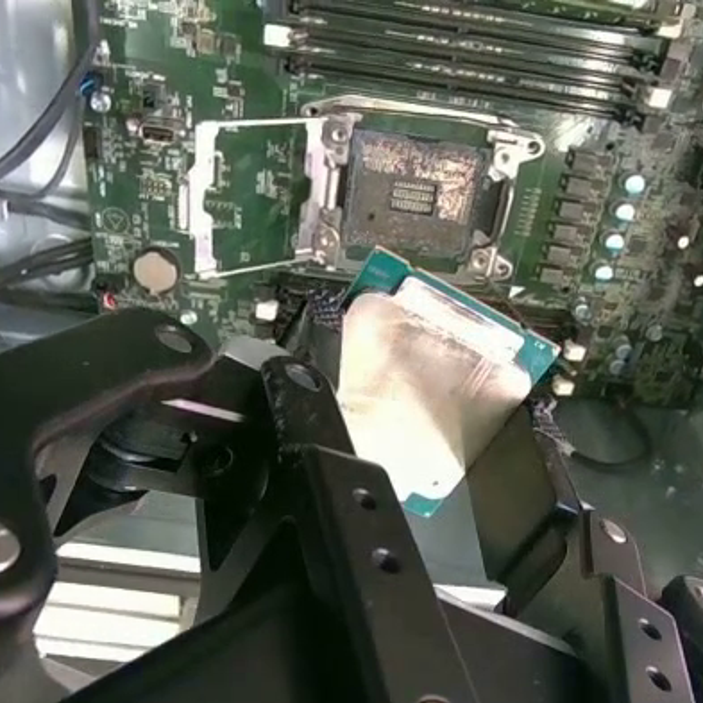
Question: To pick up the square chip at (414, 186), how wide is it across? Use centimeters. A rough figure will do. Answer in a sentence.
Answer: For the square chip at (414, 186), the width is 6 cm.

